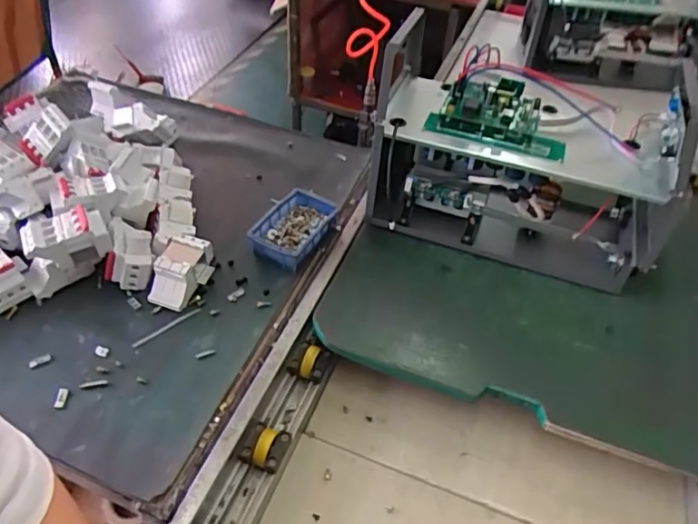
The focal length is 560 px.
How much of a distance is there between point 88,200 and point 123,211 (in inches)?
2.34

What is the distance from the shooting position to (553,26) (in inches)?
52.25

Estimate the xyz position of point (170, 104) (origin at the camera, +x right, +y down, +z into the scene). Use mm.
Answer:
(-377, -331, 1171)

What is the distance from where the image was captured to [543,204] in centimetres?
92.5

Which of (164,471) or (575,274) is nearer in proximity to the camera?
(164,471)

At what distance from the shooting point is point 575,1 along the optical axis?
1.38m

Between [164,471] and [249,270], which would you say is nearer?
[164,471]

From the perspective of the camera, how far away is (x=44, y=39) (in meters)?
2.07

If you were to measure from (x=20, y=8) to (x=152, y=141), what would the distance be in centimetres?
127.8

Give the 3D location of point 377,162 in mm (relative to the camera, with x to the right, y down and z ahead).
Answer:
(45, -159, 899)

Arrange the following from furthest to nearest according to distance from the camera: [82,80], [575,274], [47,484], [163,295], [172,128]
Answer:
[82,80] → [172,128] → [575,274] → [163,295] → [47,484]

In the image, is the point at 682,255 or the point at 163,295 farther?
the point at 682,255

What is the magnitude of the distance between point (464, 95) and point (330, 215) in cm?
28.4

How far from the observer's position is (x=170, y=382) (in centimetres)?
75.1

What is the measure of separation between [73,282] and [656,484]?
0.85 meters

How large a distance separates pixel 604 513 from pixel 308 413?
0.41 m

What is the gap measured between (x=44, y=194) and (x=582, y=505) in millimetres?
884

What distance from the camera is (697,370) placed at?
0.79 m

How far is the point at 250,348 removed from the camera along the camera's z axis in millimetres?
799

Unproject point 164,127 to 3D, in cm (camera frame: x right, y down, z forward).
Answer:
(-33.9, -24.7, 102.3)

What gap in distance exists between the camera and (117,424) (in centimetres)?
70.7

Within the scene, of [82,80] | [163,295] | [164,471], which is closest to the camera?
[164,471]

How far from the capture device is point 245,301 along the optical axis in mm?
861
